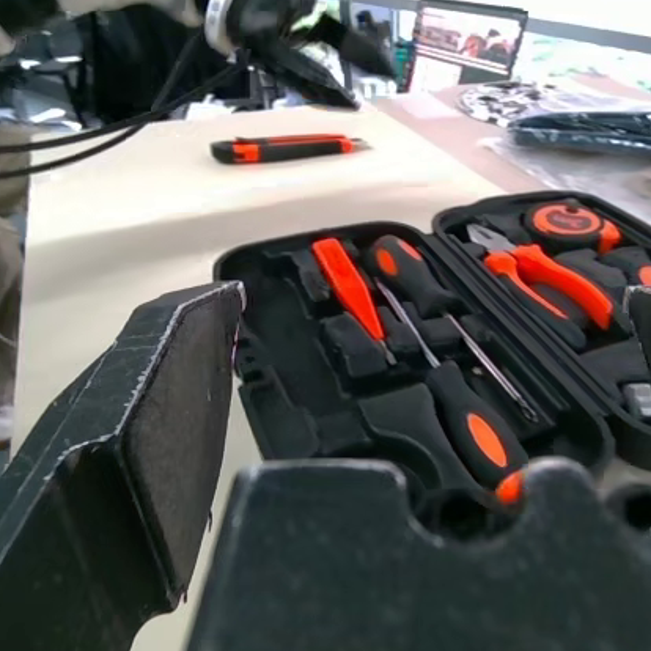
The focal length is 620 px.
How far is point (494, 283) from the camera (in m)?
0.364
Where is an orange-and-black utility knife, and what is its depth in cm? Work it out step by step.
Position in the image: (285, 148)
Opposite edges: (211, 152), (366, 145)
Span in pixels = sqrt((366 - 211)^2 + (152 - 145)^2) = 155 px
Real span: about 16.0 cm
Distance from the camera = focal length * real span / span in pixels = 620 * 16.0 / 155 = 64.0 cm
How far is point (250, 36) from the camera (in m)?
0.385
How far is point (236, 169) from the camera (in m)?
0.597
